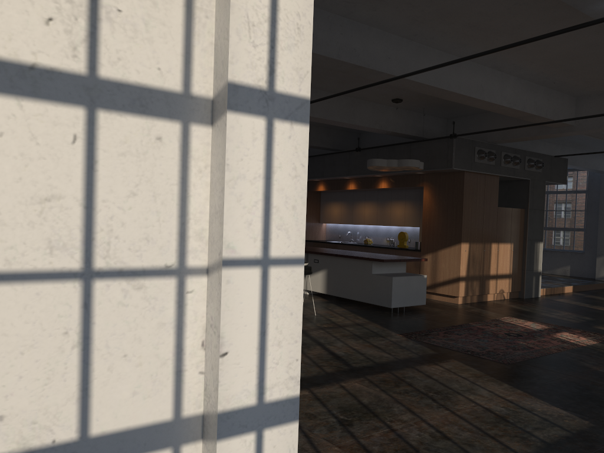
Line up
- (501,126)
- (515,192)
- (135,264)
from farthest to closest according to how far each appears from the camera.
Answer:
1. (515,192)
2. (501,126)
3. (135,264)

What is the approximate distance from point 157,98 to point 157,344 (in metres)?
0.97

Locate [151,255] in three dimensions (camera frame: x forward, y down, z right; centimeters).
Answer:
(205, 7, -68)

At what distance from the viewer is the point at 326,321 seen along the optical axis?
327 inches

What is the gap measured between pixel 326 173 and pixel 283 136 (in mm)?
11220

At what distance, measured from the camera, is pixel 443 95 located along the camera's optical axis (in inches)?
296

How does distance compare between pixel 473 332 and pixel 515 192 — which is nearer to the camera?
pixel 473 332

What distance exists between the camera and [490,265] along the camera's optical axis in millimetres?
11228

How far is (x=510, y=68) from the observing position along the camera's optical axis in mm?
7761

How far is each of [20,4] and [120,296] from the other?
106 cm

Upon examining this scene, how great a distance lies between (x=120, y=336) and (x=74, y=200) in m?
0.54

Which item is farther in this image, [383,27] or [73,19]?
[383,27]

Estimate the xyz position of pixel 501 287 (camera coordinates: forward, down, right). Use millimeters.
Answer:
(11515, 1094, 3912)

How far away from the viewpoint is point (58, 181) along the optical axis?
1.84m

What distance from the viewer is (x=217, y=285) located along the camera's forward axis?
6.97ft

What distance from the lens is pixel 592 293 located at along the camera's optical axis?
527 inches

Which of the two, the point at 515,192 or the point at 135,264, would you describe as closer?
the point at 135,264

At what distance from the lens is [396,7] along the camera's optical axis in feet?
18.9

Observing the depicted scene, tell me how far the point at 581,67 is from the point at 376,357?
5.20 metres

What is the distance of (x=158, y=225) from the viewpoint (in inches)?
81.3

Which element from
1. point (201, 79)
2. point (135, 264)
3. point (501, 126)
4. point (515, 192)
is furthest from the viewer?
point (515, 192)

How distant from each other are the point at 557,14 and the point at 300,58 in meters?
4.71

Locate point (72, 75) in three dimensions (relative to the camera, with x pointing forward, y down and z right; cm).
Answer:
(185, -58, -89)
